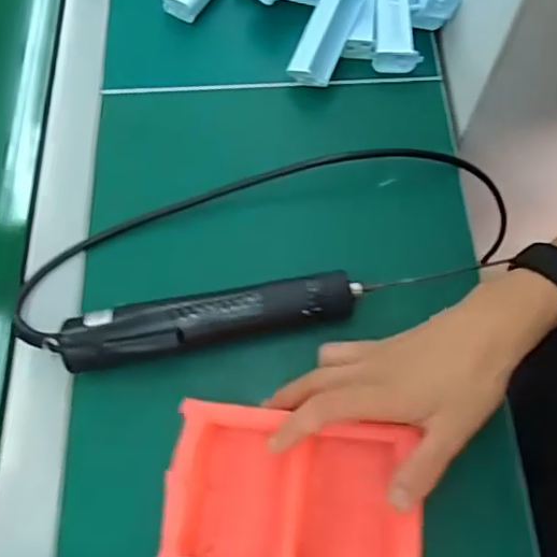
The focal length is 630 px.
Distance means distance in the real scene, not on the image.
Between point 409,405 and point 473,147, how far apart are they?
0.880 ft

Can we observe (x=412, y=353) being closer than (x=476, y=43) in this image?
Yes

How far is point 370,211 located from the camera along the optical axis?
20.19 inches

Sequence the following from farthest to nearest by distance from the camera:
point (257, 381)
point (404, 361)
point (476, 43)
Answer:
point (476, 43) > point (257, 381) > point (404, 361)

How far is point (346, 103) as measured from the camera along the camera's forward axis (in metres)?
0.536

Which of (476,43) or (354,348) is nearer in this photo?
(354,348)

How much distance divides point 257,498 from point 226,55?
398mm

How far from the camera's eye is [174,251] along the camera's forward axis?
1.663 feet

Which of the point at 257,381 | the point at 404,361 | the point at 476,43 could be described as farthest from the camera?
the point at 476,43

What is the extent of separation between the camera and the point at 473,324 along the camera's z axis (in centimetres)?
38.8

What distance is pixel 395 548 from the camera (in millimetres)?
391

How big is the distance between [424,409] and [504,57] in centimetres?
25.5

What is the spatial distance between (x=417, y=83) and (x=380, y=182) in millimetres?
108

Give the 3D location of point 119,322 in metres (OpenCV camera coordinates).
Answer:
(-0.104, 0.025, 0.434)

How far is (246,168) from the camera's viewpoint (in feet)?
1.854

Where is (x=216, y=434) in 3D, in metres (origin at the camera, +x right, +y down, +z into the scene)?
(-0.037, 0.093, 0.415)

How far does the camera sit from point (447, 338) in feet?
1.293

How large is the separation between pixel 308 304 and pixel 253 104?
199mm

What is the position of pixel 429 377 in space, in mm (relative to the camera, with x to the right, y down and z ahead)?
(90, 55, 383)

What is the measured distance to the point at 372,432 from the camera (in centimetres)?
40.3

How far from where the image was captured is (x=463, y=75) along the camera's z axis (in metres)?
0.599

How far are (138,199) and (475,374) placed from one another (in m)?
0.334
